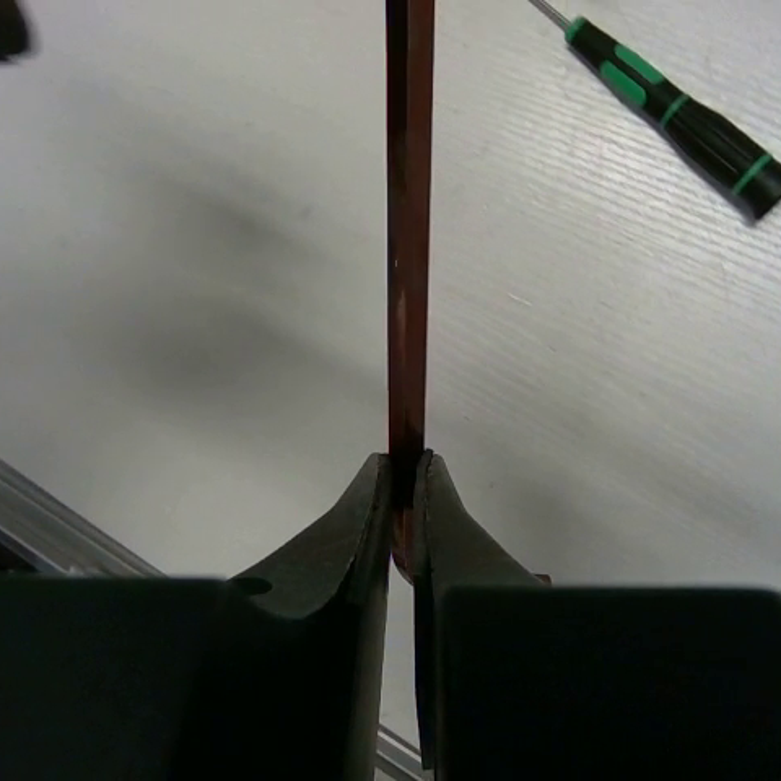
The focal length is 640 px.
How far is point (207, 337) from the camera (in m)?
0.31
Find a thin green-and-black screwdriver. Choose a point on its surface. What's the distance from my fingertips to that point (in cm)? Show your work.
Where the fingertips would meet: pixel (407, 471), depth ≈ 14.9 cm
Thin green-and-black screwdriver: pixel (736, 163), depth ≈ 21.4 cm
Ahead = object depth - fingertip depth = 21.4 - 14.9 = 6.5 cm
Right of the fingertips ≈ 10.8 cm
Down from the fingertips ≈ -9.7 cm
Straight-line distance = √(ahead² + right² + down²) = √(6.5² + 10.8² + (-9.7)²) = 15.9 cm
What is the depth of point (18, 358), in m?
0.35
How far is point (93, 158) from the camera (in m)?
0.32
